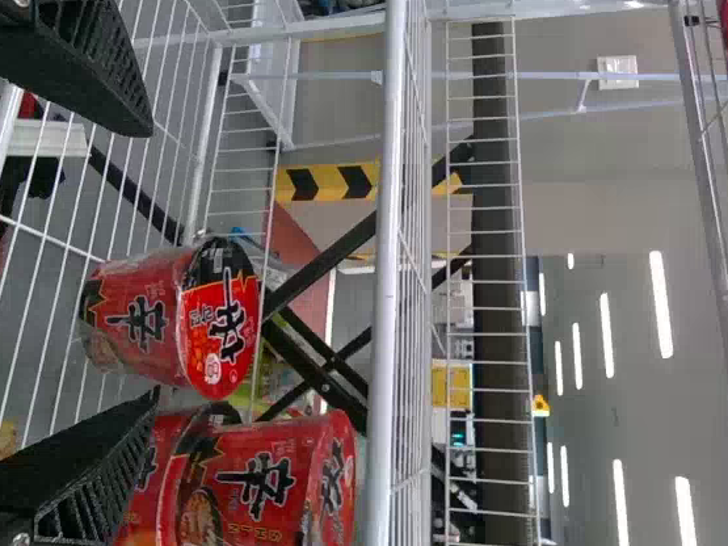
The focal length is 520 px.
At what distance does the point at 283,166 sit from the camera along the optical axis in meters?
1.836

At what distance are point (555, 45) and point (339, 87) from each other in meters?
0.757

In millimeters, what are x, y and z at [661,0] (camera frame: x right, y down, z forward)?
(332, -305, 570)

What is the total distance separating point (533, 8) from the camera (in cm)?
59.2

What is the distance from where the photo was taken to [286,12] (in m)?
1.851

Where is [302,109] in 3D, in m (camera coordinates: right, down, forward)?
(-0.226, -0.601, 1.885)

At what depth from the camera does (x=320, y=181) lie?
1.769m

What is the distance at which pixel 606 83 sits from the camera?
1.645 metres

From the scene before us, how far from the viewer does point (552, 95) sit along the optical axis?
167.4 centimetres

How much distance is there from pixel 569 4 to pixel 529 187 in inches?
43.52

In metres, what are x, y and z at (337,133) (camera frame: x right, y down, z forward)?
(-0.093, -0.493, 1.814)

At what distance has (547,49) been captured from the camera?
1729 mm

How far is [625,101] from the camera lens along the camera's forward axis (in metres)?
1.616

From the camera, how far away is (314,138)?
183.2 cm
